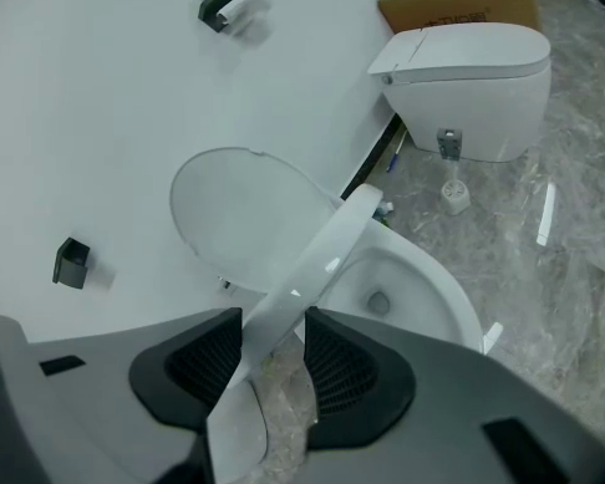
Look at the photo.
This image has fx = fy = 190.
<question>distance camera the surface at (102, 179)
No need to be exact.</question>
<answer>About 41 cm</answer>
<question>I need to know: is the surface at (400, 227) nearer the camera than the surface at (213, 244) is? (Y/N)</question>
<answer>N</answer>
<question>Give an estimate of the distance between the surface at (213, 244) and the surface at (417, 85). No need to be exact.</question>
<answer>About 86 cm</answer>
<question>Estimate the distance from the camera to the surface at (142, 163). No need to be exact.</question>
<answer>About 46 cm</answer>
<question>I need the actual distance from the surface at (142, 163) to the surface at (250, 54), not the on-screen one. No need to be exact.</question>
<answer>About 56 cm</answer>
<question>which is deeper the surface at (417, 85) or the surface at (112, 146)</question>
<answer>The surface at (417, 85)</answer>
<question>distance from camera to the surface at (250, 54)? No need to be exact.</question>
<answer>About 46 cm</answer>
